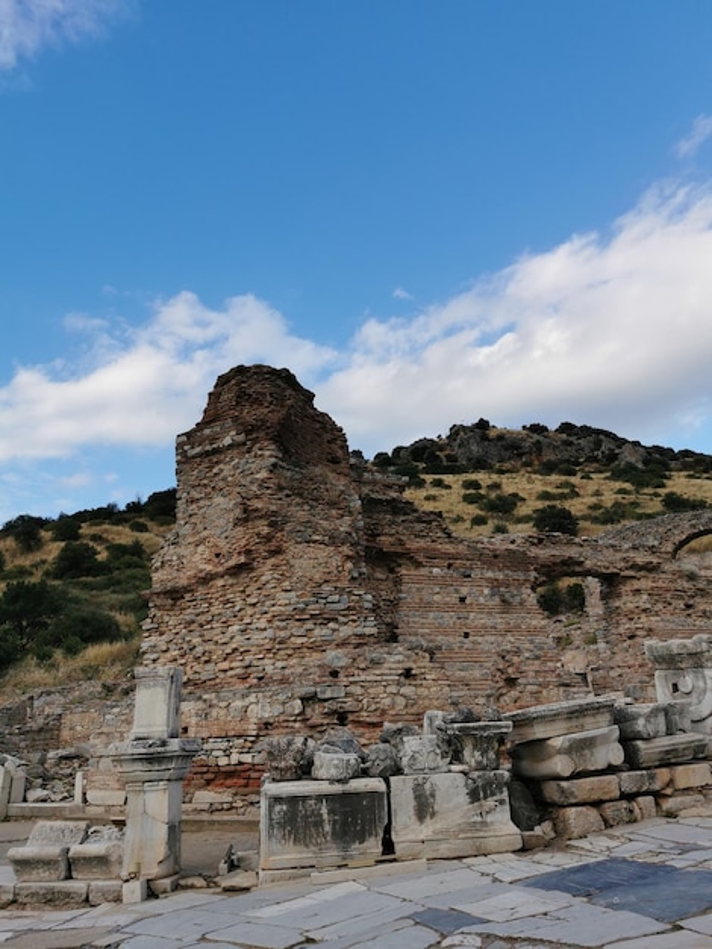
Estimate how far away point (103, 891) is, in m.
5.758
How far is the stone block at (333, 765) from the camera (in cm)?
587.5
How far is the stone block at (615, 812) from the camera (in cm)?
628.1
